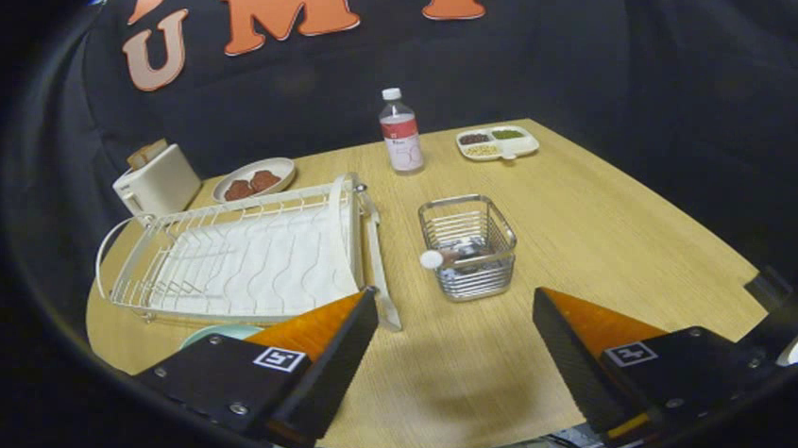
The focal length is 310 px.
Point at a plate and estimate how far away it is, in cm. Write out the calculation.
Pixel: (521, 144)
Edges: (459, 148), (534, 137)
Size in pixels = √((534 - 459)² + (148 - 137)²) = 76 px
True size ≈ 15.7 cm
Distance from the camera = focal length · true size / size in pixels = 310 · 15.7 / 76 = 64.0 cm
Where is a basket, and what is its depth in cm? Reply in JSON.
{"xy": [466, 229], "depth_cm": 34.8}
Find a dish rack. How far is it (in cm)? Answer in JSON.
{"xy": [248, 260], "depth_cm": 36.9}
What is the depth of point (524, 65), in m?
0.709
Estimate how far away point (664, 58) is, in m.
0.592
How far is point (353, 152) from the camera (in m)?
0.681
